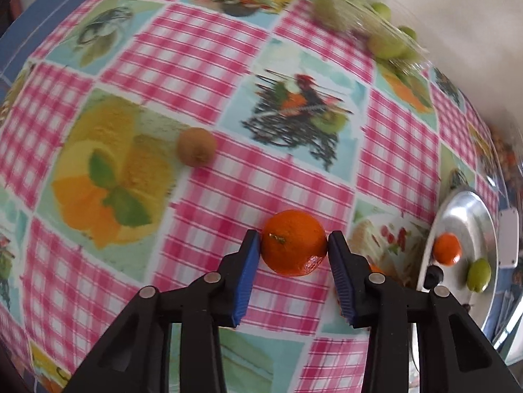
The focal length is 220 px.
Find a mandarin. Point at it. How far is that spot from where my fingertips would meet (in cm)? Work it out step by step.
Where the fingertips would meet: pixel (291, 235), depth ≈ 13.1 cm
Mandarin: pixel (293, 243), depth ≈ 11.3 cm
Forward = object depth - fingertip depth = 11.3 - 13.1 = -1.8 cm
Right of the fingertips ≈ 0.1 cm
Down from the fingertips ≈ 0.0 cm
Distance = √(forward² + right² + down²) = √((-1.8)² + 0.1² + 0.0²) = 1.8 cm
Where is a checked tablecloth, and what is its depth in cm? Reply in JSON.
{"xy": [201, 67], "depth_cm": 16.1}
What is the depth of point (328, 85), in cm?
20.2
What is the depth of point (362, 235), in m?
0.17
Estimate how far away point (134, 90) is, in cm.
13.5
